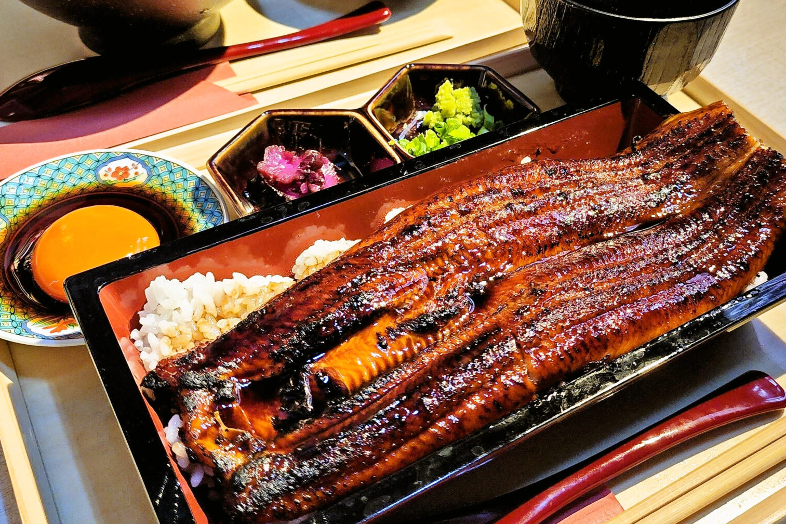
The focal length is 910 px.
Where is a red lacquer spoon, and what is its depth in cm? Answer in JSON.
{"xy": [149, 70], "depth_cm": 39.8}
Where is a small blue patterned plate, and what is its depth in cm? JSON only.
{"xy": [36, 195], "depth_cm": 33.1}
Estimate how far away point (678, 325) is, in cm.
27.0
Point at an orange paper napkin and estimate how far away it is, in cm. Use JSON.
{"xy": [84, 129], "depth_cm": 37.8}
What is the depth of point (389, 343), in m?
0.260
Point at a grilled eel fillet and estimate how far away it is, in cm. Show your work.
Pixel: (463, 252)
Edge pixels: (155, 391), (740, 130)
Apparent size = √((740 - 155)² + (391 - 130)²) = 641 px
Actual size ≈ 20.1 cm
Distance from the camera = focal length × actual size / apparent size = 910 × 20.1 / 641 = 28.5 cm
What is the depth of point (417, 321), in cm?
26.6
